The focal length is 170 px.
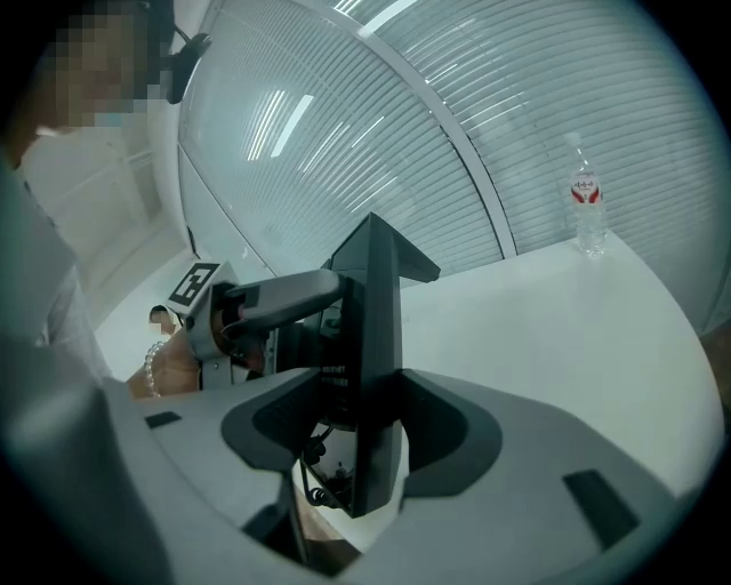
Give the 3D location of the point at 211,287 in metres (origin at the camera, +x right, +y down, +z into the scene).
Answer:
(-0.136, -0.001, 0.123)

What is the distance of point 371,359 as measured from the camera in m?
0.10

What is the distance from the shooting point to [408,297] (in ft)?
1.77

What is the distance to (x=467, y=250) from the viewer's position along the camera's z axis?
45.0cm

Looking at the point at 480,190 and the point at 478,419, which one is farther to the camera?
the point at 480,190

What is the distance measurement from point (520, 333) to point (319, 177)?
2.174ft

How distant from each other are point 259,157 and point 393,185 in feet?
1.82

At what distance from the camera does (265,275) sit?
1086 mm

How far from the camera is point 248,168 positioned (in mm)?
573

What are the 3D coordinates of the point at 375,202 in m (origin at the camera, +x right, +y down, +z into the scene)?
(0.027, -0.260, 0.487)

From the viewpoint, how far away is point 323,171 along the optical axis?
481 millimetres

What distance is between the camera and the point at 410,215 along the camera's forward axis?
46.7cm

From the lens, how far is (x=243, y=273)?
50.50 inches

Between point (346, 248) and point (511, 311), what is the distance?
329 millimetres

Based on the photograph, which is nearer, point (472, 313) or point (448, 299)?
point (472, 313)

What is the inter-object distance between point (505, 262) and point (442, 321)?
22.8cm

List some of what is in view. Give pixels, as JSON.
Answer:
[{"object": "dark cord", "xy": [313, 497]}, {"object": "water bottle", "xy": [585, 205]}]

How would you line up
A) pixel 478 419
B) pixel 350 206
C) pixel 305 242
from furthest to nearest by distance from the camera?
1. pixel 305 242
2. pixel 350 206
3. pixel 478 419
